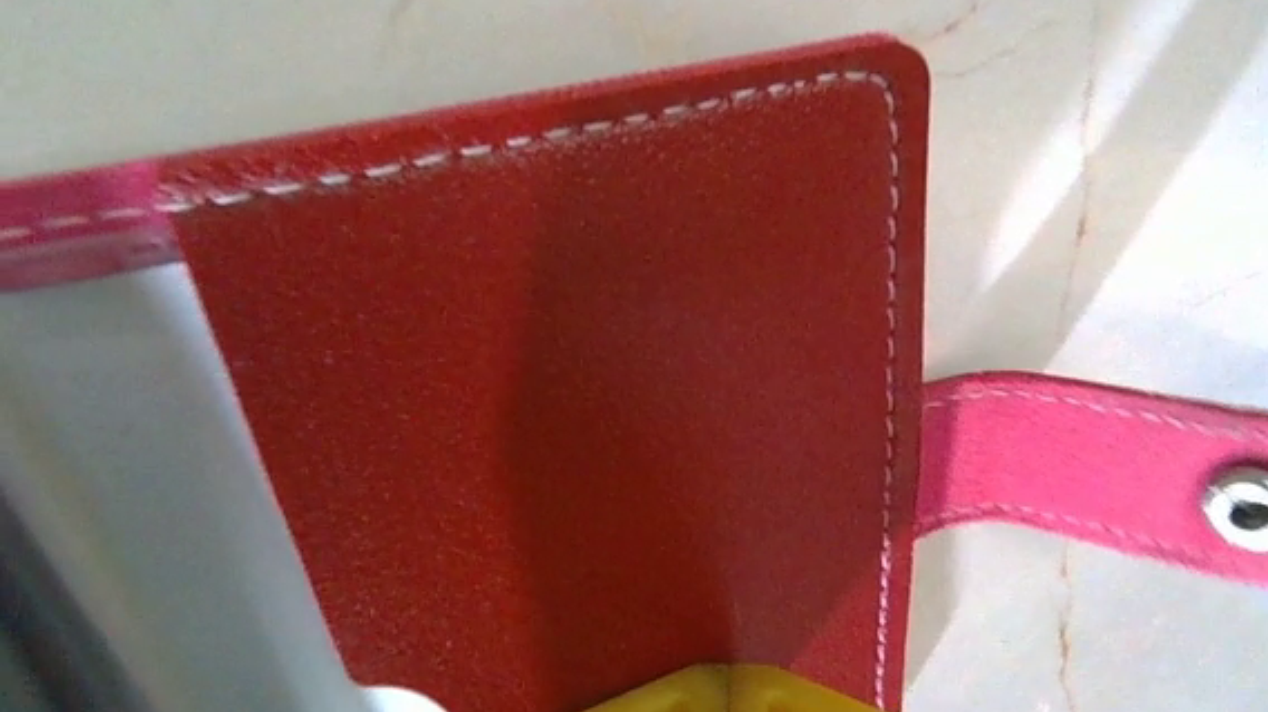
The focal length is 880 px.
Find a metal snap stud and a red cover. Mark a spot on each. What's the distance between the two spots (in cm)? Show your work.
Metal snap stud: pixel (1253, 507), depth ~ 9.2 cm
Red cover: pixel (572, 353), depth ~ 6.9 cm
Offset in the image plane ~ 7.0 cm
Depth offset = 9.2 - 6.9 = 2.3 cm
Distance = sqrt(offset in the image plane**2 + depth offset**2) = sqrt(7.0**2 + 2.3**2) = 7.4 cm
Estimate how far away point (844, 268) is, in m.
0.081
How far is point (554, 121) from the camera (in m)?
0.063
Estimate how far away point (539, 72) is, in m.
0.065
